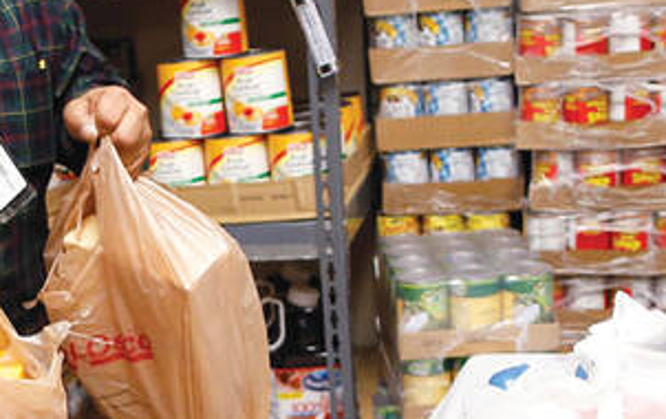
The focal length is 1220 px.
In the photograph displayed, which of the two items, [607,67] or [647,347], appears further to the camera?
[607,67]

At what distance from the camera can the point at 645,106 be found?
255cm

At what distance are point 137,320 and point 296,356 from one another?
2.67 feet

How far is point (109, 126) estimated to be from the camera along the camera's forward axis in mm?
1747

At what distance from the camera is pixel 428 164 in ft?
8.72

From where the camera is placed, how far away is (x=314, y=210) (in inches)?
92.1

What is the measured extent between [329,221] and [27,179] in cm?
65

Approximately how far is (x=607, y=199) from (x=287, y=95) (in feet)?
2.33

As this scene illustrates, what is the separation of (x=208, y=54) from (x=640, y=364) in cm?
115

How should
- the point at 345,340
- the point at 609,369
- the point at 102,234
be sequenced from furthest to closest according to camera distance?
the point at 345,340
the point at 102,234
the point at 609,369

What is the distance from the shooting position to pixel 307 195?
91.9 inches

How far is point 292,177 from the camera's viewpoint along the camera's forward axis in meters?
2.33

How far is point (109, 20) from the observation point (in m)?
2.86

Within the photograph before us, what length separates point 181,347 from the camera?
170 cm

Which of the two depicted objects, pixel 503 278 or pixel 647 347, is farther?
pixel 503 278

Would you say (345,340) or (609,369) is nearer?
(609,369)

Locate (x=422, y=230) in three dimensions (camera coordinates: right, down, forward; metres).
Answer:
(0.19, 0.04, 2.72)

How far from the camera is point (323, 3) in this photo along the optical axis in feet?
7.29

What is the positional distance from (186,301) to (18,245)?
0.33 meters

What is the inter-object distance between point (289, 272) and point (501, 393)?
1.19 m

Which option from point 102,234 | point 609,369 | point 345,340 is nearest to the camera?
point 609,369

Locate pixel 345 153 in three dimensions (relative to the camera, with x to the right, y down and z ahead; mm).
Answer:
(22, -113, 2467)

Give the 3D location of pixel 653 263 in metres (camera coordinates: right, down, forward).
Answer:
(0.64, 0.11, 2.60)
